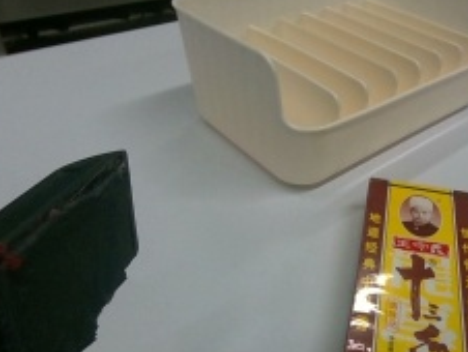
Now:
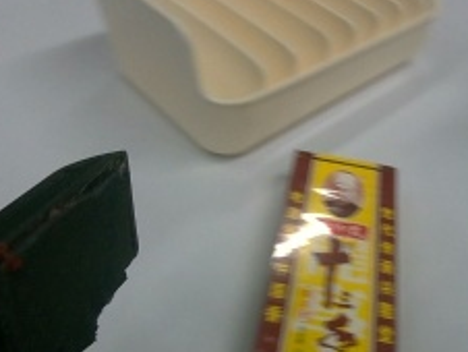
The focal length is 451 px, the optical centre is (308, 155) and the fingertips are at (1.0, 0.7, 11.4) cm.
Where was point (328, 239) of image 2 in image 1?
[410, 256]
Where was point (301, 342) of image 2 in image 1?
[392, 351]
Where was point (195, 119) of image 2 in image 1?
[273, 150]
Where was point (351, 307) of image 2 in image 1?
[439, 319]
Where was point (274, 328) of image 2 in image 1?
[364, 336]
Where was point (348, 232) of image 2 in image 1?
[430, 250]
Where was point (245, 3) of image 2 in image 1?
[315, 49]
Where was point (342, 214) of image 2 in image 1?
[422, 233]
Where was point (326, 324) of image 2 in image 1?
[416, 334]
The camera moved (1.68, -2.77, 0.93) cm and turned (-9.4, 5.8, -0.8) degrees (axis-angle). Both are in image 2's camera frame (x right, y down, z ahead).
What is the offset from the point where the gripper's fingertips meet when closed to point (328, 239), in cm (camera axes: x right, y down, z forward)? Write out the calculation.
Match in image 1: (410, 256)
Lens distortion: small
With the camera's turn undone = (410, 256) rotated by (9.4, -5.8, 0.8) degrees = (360, 180)
Disparity in y = 180 - 239 = -59 px
Pixels from centre = 180 - 155 = 25 px
Depth = (focal length · move down - pixels from centre · move ahead) / disparity = (451 · (-2.77) - 25 · 0.93) / (-59) = (-1249.27 - 23.25) / (-59) = -1272.52 / (-59) = 21.6 cm
Right of the camera = (x - centre x) · depth / focal length = (328 - 308) · 21.6 / 451 = 1.0 cm
Down from the camera = (y - centre y) · depth / focal length = (239 - 155) · 21.6 / 451 = 4.0 cm
From the fingertips = (right, down, depth) - fingertips = (1.0, 4.0, 21.6) - (1.0, 0.7, 11.4) = (0.0, 3.3, 10.2) cm
Is that point where the fingertips would close? no
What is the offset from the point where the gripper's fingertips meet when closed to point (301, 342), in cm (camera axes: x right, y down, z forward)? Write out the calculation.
Match in image 1: (392, 351)
Lens distortion: small
With the camera's turn undone = (392, 351) rotated by (9.4, -5.8, 0.8) degrees = (340, 267)
Disparity in y = 267 - 342 = -75 px
Pixels from centre = 267 - 155 = 112 px
Depth = (focal length · move down - pixels from centre · move ahead) / disparity = (451 · (-2.77) - 112 · 0.93) / (-75) = (-1249.27 - 104.16) / (-75) = -1353.43 / (-75) = 18.0 cm
Right of the camera = (x - centre x) · depth / focal length = (301 - 308) · 18.0 / 451 = -0.3 cm
Down from the camera = (y - centre y) · depth / focal length = (342 - 155) · 18.0 / 451 = 7.5 cm
From the fingertips = (right, down, depth) - fingertips = (-0.3, 7.5, 18.0) - (1.0, 0.7, 11.4) = (-1.3, 6.8, 6.6) cm
Is that point where the fingertips would close? no
